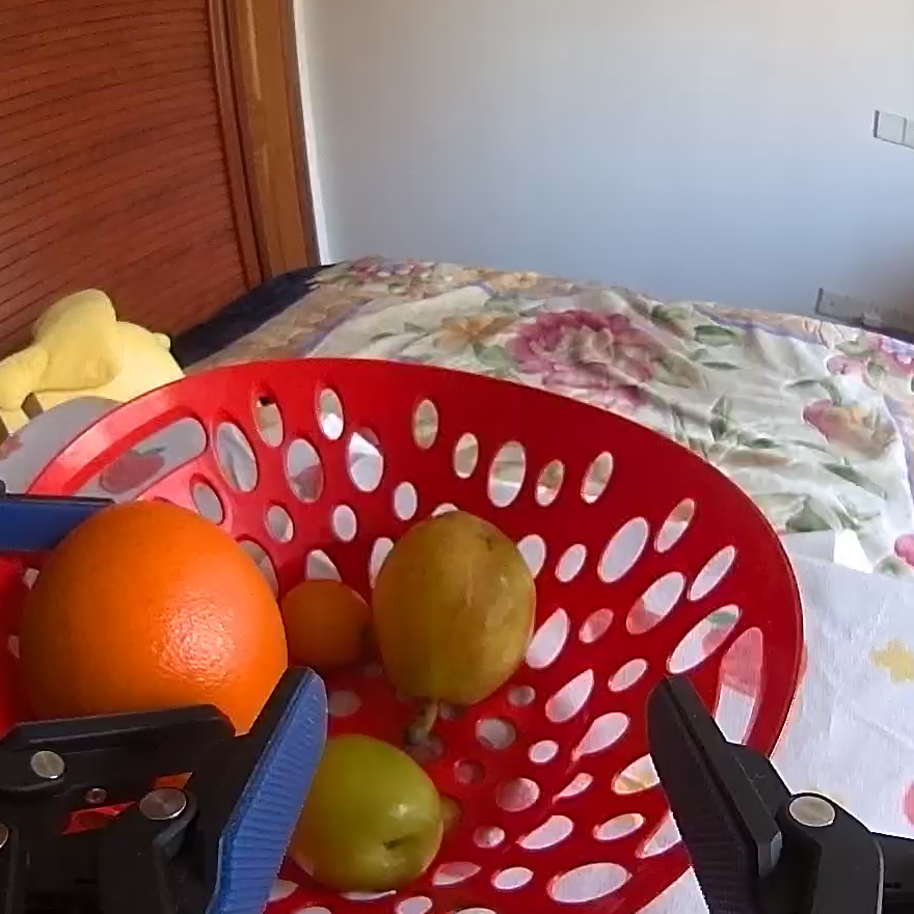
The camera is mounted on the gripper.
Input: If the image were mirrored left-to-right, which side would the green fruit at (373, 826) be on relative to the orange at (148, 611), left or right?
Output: Left.
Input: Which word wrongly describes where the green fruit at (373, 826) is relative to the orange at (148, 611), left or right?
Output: Left.
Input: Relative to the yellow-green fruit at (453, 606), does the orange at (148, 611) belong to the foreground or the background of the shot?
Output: The foreground.
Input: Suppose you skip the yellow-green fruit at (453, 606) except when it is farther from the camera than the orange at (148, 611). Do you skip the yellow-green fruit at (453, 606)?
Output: No.
